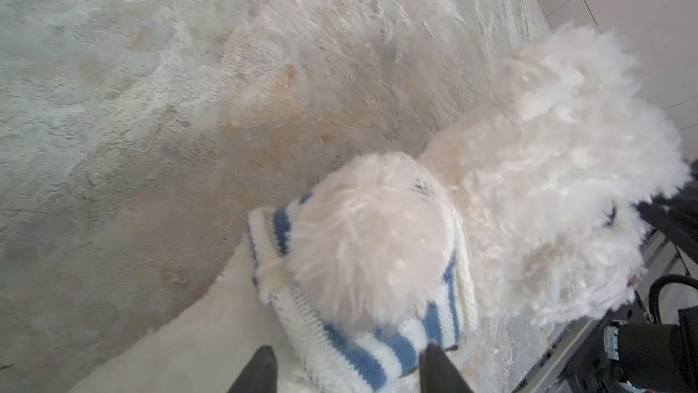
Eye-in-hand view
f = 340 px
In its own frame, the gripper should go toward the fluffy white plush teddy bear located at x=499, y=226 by 6.6 cm right and 0.1 cm up.
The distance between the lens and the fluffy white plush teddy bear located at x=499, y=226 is 14.6 cm.
